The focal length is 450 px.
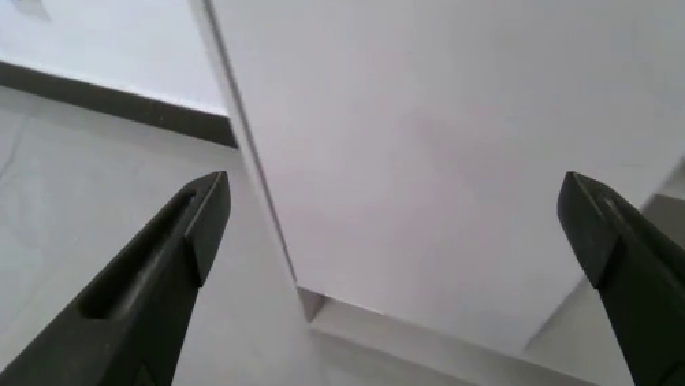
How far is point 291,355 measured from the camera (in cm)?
64.2

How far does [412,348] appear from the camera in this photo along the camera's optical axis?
2.011 ft

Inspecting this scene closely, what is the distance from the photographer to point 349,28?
239mm

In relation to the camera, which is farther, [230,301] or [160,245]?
[230,301]

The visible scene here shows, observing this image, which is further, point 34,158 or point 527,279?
point 34,158

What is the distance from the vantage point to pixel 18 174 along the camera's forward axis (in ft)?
2.827

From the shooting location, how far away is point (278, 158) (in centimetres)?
35.1

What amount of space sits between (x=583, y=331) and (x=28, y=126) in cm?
103.9

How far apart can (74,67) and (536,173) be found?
87.6 cm

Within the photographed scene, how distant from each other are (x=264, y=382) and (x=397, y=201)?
41.2 cm

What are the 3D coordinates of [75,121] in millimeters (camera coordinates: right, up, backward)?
(-528, 142, -917)

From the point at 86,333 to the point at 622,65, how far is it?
0.227 meters

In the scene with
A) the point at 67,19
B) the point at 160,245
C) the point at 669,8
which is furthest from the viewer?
the point at 67,19

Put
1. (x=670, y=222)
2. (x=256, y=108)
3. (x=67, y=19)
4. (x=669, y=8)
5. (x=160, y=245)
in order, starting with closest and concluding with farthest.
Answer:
(x=160, y=245) < (x=669, y=8) < (x=256, y=108) < (x=670, y=222) < (x=67, y=19)

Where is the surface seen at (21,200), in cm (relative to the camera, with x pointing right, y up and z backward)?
(-57.7, -1.4, -83.1)

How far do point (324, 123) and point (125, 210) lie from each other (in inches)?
24.49

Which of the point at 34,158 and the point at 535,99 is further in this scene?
the point at 34,158

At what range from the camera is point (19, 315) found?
71.0 cm

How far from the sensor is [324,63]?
0.263m

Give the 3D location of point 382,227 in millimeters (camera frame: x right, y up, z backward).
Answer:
(34, -29, -376)

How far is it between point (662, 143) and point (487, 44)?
104 mm

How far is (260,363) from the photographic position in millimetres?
638

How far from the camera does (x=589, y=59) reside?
20.3 centimetres
